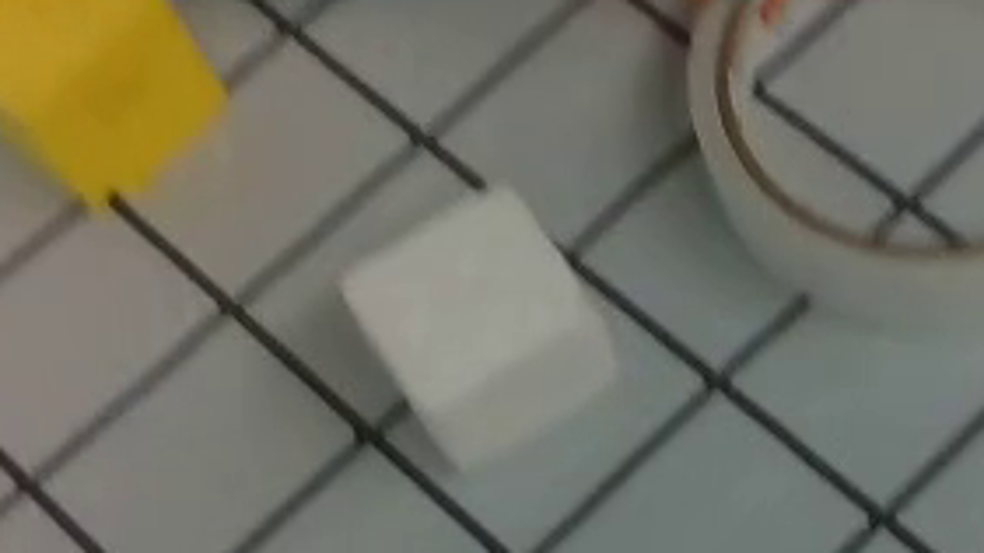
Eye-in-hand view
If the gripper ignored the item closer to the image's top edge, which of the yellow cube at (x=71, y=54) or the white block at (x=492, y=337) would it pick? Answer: the white block
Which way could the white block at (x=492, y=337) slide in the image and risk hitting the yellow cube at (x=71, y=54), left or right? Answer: left
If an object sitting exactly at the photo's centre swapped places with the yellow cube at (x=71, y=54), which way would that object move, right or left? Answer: left
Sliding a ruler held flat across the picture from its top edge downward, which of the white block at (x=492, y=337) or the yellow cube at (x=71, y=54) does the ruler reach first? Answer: the yellow cube
